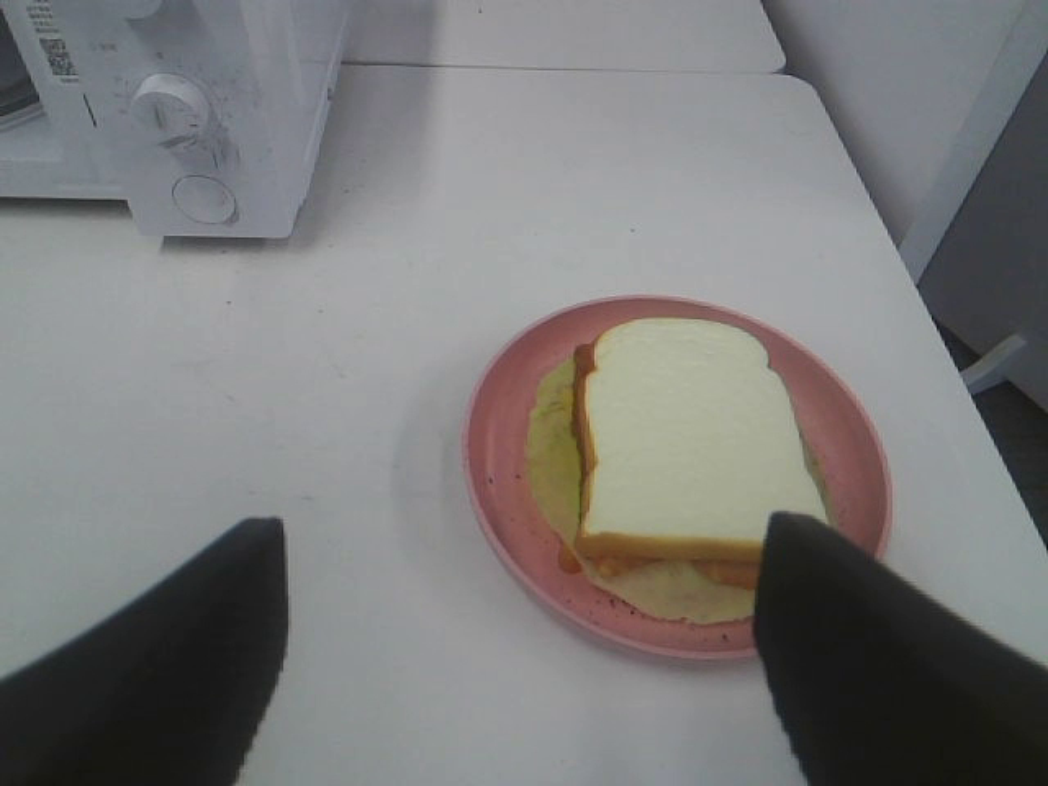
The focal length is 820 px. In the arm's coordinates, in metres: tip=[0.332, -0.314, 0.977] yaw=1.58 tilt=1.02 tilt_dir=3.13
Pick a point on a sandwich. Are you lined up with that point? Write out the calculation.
Sandwich: at (686, 441)
Where the gripper would land if lowered straight down: below the image
Offset right in the image ~ 0.088 m
Offset up in the image ~ 0.151 m
Image right, in the arm's axes = (cos(yaw), sin(yaw)) = (cos(1.58), sin(1.58)) = (-0.009, 1.000)
Image up, in the arm's axes = (-sin(yaw), cos(yaw)) = (-1.000, -0.009)
Move = offset right * image right + offset up * image up = 0.088 * (-0.009, 1.000) + 0.151 * (-1.000, -0.009) = (-0.152, 0.087) m
Target = tip + move = (0.332, -0.314) + (-0.152, 0.087) = (0.180, -0.227) m
Length of the move = sqrt((-0.152)**2 + 0.087**2) = 0.175 m
Lined up (within 0.02 m)? 0.175 >= 0.02, so no
